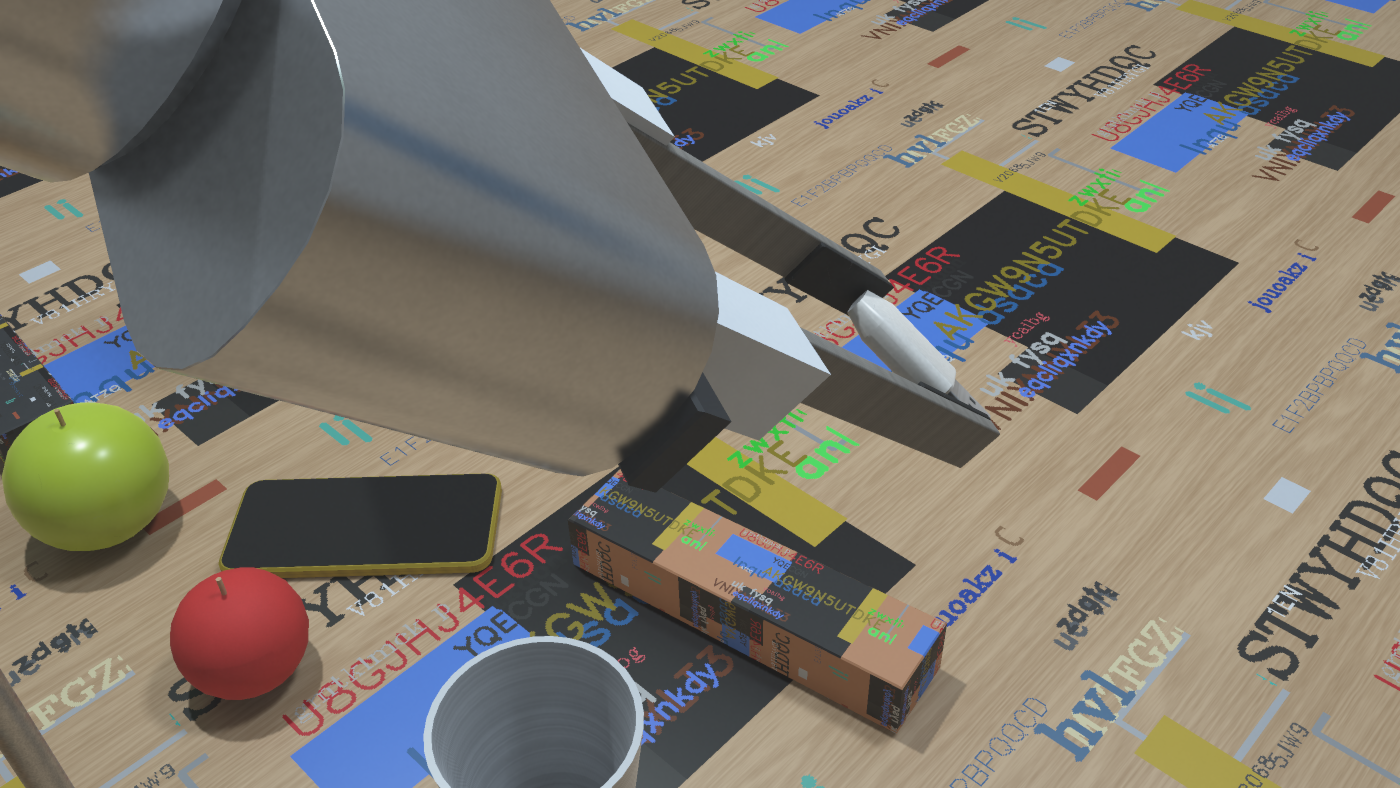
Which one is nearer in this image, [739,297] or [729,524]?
[739,297]

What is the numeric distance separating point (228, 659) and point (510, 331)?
0.516m

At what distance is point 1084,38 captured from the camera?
1139mm

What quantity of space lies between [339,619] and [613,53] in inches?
25.70

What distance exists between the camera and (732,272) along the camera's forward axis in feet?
2.883

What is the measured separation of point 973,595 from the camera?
65.5 cm

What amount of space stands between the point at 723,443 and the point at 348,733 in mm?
267

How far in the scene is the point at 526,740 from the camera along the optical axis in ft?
1.799

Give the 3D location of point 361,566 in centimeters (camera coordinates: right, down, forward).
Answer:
(-17.9, 9.1, 67.1)

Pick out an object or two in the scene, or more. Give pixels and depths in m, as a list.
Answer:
- phone (365, 525): 0.693 m
- box (761, 599): 0.611 m

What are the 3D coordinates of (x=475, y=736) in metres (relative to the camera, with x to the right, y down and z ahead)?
(-0.093, 0.142, 0.526)

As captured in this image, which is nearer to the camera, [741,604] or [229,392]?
[741,604]

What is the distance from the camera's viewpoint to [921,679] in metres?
0.595

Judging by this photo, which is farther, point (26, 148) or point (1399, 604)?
point (1399, 604)

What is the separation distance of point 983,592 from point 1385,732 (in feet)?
0.629

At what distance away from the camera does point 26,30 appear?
0.356ft

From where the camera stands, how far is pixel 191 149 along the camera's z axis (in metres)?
0.120

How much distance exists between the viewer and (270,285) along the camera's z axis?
10.6cm
